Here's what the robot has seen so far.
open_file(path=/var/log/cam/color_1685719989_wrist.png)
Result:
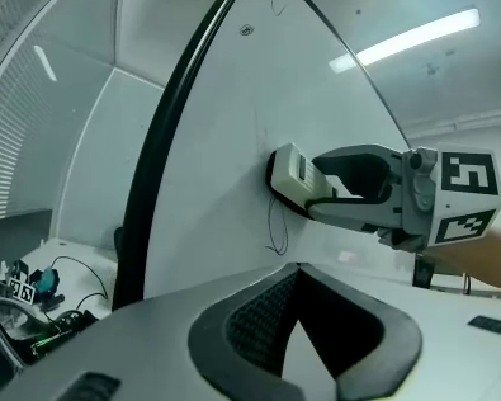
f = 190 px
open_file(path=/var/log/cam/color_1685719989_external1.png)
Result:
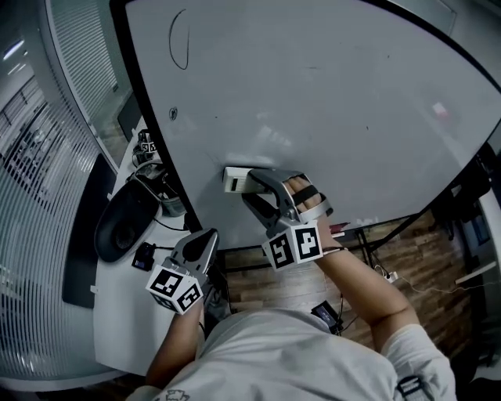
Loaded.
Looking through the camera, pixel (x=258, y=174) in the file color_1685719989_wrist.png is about 20 cm away.
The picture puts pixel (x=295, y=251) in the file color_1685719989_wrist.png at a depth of 24 cm.
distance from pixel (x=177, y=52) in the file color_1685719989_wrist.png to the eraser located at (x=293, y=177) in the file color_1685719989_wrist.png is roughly 235 cm
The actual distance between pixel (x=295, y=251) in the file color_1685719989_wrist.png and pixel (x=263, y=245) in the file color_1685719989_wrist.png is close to 6 cm.
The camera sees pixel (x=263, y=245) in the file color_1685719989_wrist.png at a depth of 21 cm.
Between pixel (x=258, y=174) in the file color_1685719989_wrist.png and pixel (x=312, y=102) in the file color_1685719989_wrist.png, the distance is 16 cm.
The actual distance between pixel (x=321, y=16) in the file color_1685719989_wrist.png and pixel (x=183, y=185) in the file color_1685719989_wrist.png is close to 43 cm.
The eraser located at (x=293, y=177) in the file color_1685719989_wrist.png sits 18 cm from the camera.
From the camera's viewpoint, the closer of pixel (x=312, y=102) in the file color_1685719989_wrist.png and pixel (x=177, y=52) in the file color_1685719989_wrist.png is pixel (x=312, y=102) in the file color_1685719989_wrist.png.
